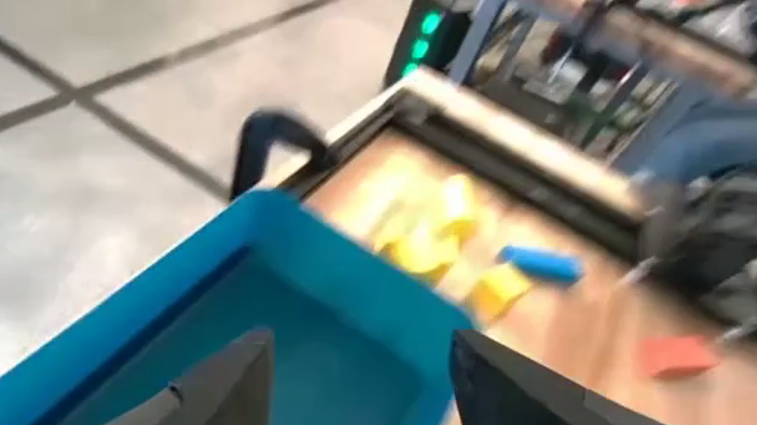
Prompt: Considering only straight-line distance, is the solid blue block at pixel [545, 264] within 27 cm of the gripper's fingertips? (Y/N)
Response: N

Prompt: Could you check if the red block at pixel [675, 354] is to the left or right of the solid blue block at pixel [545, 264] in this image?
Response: Right

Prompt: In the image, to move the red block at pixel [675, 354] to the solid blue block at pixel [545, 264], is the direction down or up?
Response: Up

